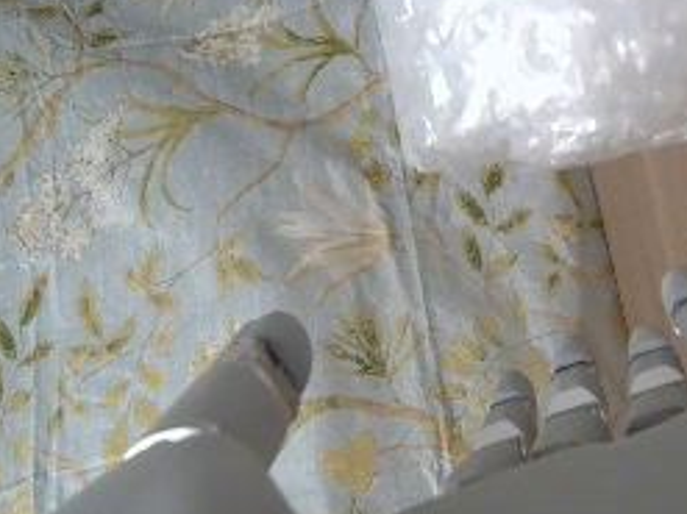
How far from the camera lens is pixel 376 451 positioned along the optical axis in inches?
18.00

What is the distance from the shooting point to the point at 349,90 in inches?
23.93

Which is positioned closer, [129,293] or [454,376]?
[454,376]

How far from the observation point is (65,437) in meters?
0.57

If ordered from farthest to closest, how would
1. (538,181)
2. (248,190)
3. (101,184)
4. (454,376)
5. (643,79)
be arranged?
1. (101,184)
2. (248,190)
3. (538,181)
4. (454,376)
5. (643,79)

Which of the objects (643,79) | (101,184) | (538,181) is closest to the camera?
(643,79)

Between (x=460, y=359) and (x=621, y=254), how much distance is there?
0.479ft

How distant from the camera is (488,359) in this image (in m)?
0.47

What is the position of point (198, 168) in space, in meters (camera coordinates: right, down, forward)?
(-0.121, -0.072, 0.600)

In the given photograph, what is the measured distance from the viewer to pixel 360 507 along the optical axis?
44.4cm

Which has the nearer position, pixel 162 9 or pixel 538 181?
pixel 538 181

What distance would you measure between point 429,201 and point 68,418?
1.142ft

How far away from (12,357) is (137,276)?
131 millimetres

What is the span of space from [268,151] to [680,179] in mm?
384

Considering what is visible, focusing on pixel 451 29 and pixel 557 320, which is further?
pixel 557 320

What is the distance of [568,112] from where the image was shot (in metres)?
0.10

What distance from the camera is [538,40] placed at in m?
0.10

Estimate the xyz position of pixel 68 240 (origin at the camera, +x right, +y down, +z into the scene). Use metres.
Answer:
(-0.239, -0.011, 0.630)

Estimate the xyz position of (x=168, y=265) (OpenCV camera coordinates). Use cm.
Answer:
(-14.2, 0.8, 57.6)

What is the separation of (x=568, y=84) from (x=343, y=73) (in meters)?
0.54

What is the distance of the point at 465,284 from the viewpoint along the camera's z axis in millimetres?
498

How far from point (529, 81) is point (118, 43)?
666mm

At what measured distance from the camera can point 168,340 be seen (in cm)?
55.5
